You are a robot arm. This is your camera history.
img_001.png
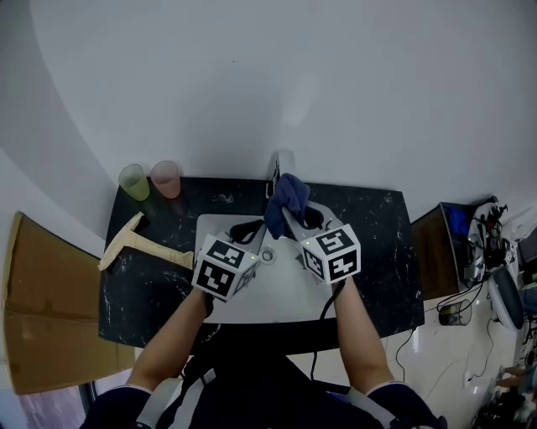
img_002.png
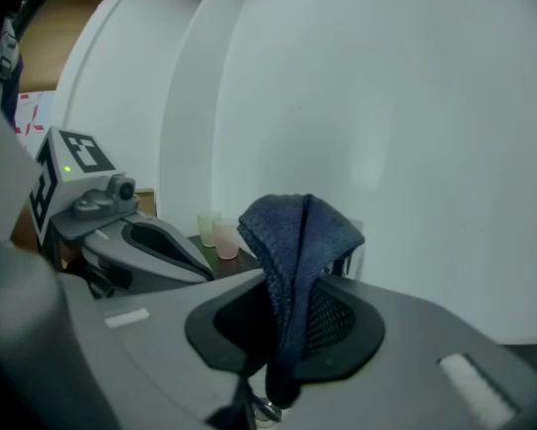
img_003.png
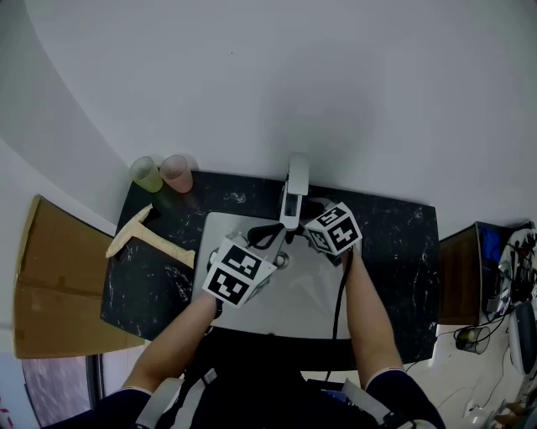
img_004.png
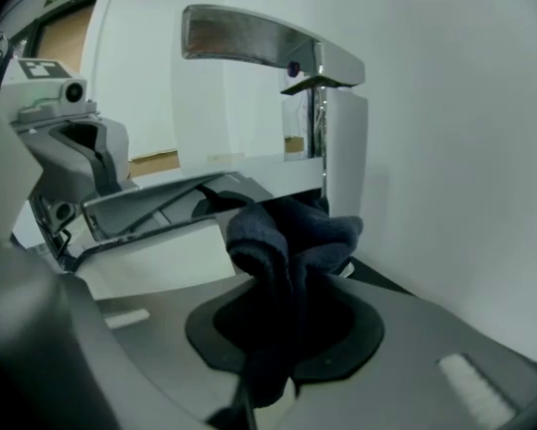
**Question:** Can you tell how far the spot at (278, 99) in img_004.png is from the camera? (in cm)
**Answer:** 20.8

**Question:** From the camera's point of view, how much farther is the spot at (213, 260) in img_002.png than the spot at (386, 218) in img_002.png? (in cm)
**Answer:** 21.1

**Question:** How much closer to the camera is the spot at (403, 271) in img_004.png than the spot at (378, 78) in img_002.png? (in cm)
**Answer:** 3.2

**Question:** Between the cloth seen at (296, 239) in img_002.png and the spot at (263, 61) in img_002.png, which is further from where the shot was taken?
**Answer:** spot at (263, 61) in img_002.png

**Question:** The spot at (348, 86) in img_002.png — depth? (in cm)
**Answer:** 17.9

